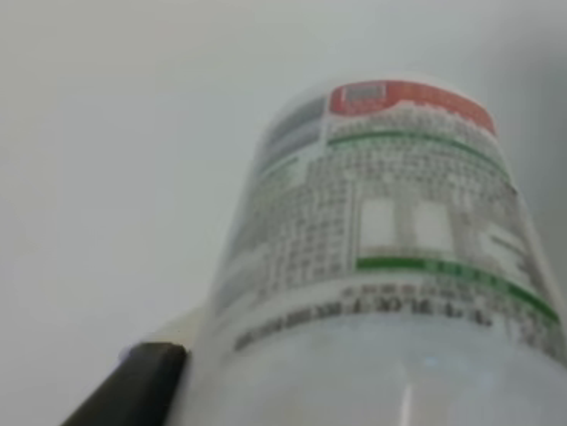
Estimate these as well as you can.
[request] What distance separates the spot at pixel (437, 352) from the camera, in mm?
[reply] approx. 85 mm
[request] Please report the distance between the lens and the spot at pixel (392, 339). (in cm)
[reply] approx. 8.6 cm
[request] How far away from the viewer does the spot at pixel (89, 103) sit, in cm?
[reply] approx. 39.0 cm
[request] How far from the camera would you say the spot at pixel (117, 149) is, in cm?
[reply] approx. 38.5 cm
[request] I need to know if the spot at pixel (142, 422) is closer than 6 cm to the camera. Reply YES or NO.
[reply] NO
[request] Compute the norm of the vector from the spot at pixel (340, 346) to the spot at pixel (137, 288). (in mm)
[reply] approx. 291 mm
